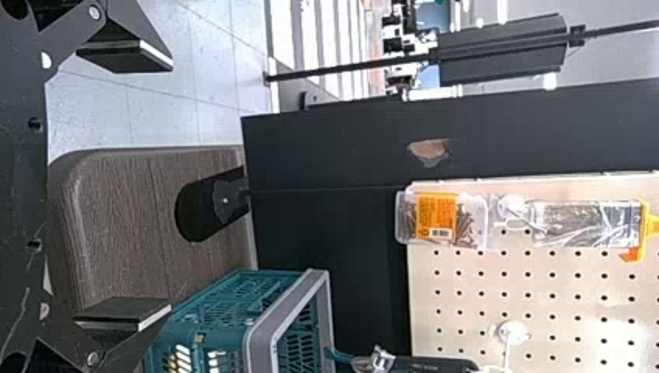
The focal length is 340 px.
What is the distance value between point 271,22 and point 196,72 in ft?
3.437

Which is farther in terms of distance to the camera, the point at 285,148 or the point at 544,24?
the point at 544,24

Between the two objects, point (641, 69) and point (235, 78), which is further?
point (641, 69)

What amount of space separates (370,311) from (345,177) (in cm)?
22.1

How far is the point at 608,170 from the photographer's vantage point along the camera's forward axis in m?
0.465

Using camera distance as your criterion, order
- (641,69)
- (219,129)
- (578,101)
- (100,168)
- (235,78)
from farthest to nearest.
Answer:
(641,69) > (235,78) > (219,129) > (578,101) > (100,168)

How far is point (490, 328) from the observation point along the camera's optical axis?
1.528 ft

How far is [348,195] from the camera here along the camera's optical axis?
0.541 metres

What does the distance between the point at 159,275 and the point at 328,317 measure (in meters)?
0.243

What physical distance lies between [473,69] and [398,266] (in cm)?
223.4

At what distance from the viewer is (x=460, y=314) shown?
0.474 m

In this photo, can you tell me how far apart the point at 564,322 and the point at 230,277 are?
46.6 centimetres

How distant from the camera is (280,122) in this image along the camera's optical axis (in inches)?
22.19

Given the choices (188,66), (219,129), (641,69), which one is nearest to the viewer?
(188,66)

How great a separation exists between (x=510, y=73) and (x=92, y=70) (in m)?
2.384

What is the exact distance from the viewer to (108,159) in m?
0.325

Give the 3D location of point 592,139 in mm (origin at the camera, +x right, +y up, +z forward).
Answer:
(368, 65, 466)

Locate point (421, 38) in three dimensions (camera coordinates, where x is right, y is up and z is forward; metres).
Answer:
(1.387, 2.223, 5.045)

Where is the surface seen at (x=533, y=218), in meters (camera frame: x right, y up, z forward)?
(0.223, -0.036, 0.365)

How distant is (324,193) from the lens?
551mm

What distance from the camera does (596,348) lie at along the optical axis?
434 mm

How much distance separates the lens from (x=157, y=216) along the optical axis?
38.7cm

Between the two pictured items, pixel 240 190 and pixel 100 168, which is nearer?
pixel 100 168
